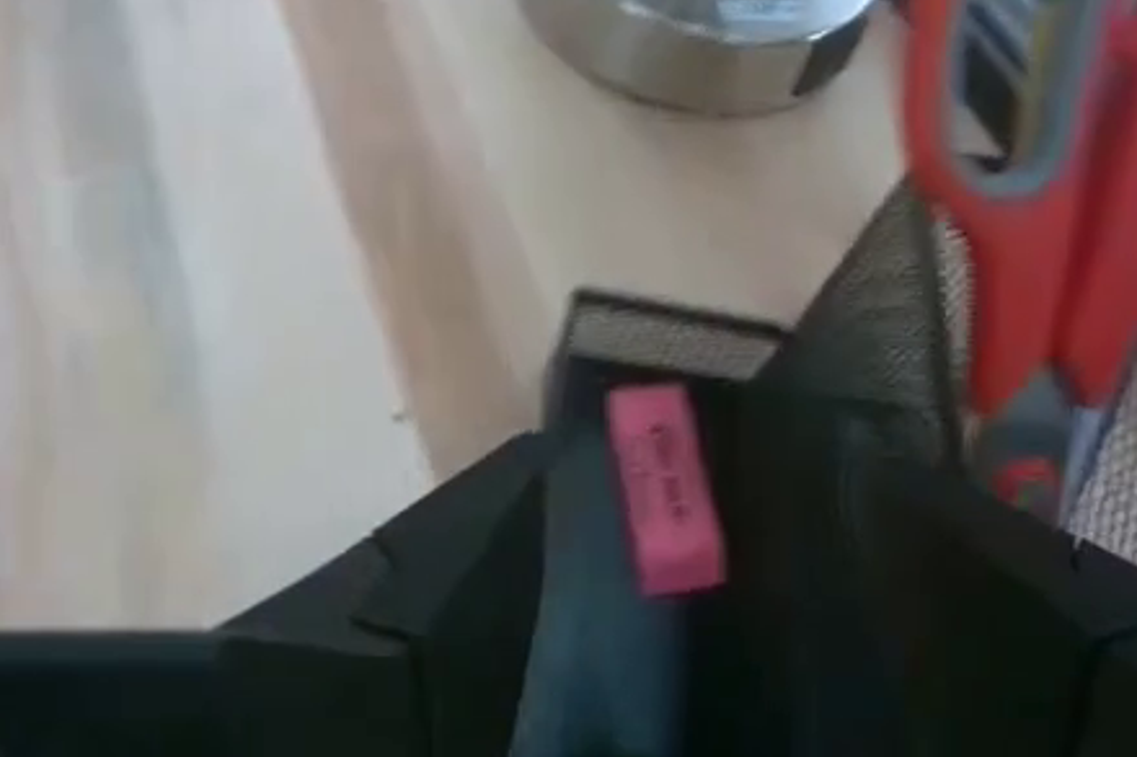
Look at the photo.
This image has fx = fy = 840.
What's the biggest dimension of the pink eraser near 662,492? Measure in mm. A rough figure will do. -> 49
Which of the red-handled scissors near 1094,135 and the pink eraser near 662,492 is at the greater distance from the camera? -> pink eraser
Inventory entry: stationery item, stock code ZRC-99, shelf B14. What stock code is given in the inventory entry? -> The stock code is ZRC-99.
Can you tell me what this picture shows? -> A close-up, slightly blurry view of a pink eraser by dark gripper parts, with red-handled scissors and a round, shiny metallic object nearby.
From this photo, how wide is the pink eraser near 662,492? Measure in mm. A rough figure will do. -> 20
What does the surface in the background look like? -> It is a pale, wood-look surface with light brown and greyish stripes.
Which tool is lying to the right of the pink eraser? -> A pair of scissors
